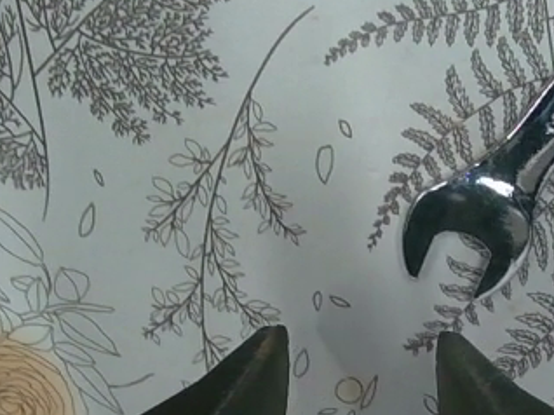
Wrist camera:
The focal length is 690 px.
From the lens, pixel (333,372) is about 17 centimeters away.
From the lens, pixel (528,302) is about 16 centimeters away.
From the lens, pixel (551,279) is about 15 centimeters away.
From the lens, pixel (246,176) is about 16 centimeters away.
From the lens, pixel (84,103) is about 16 centimeters away.
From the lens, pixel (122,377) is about 18 centimeters away.
